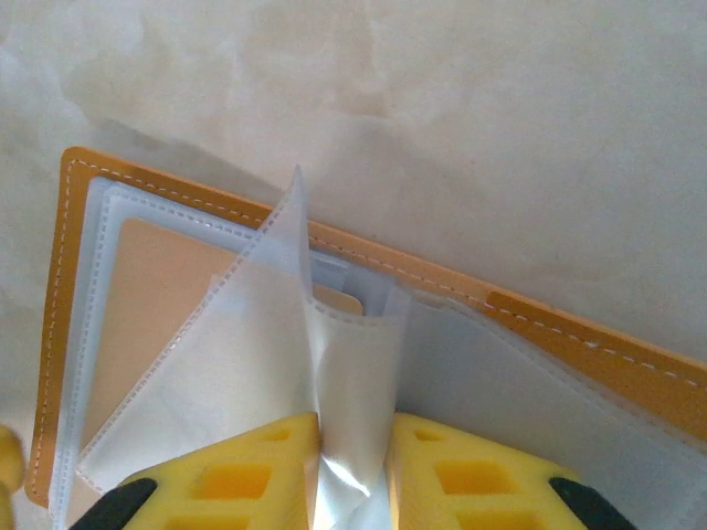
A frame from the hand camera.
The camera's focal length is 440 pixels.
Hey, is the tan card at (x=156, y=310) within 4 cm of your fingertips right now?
no

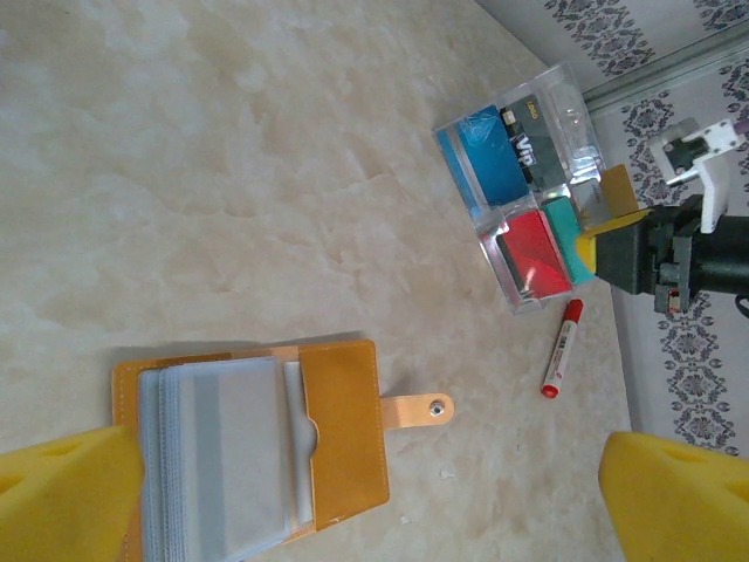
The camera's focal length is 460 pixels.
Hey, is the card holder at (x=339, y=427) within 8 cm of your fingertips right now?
no

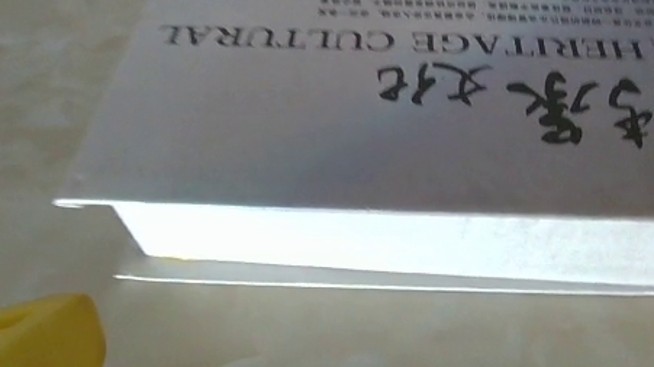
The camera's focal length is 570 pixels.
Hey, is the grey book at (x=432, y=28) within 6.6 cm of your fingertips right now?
no

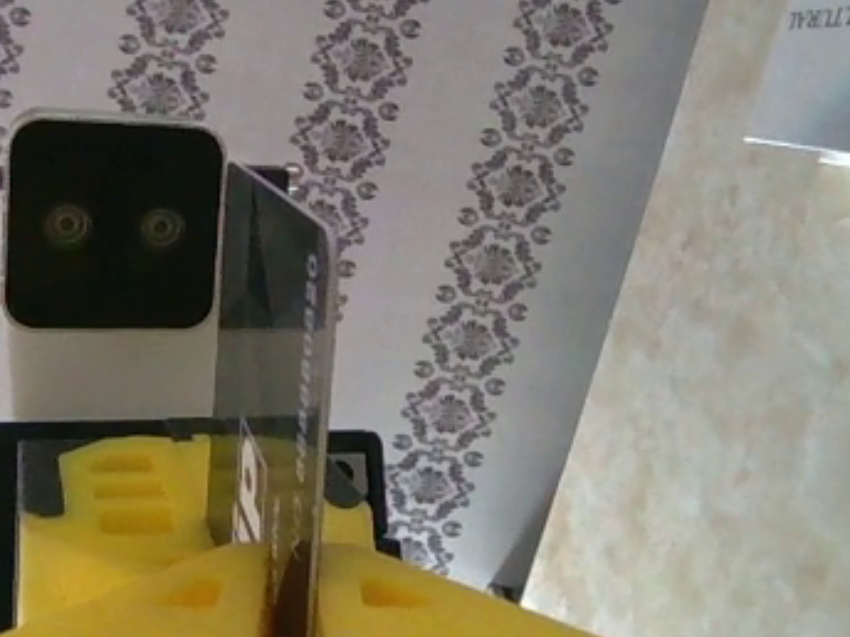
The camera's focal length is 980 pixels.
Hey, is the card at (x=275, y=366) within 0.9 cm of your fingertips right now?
no

